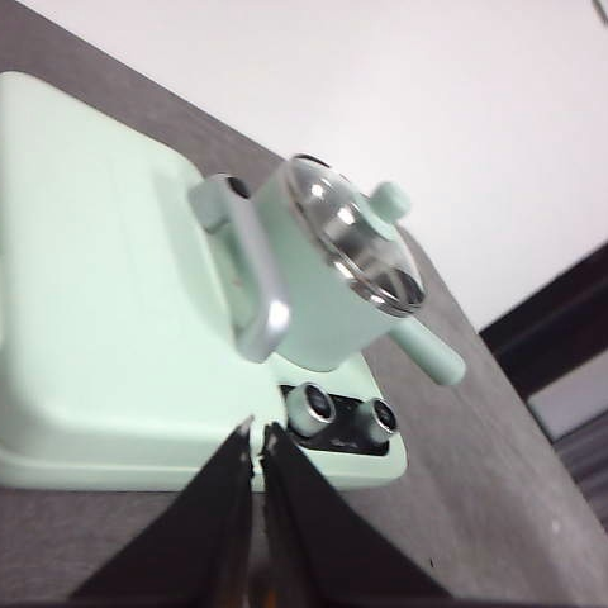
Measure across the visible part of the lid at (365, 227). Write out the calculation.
True size ≈ 14.5 cm
Edges: (322, 162), (419, 306)
Size in pixels = √((419 − 322)² + (306 − 162)²) = 174 px
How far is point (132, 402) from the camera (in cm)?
26.2
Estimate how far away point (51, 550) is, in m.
0.289
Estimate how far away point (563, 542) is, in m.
0.728
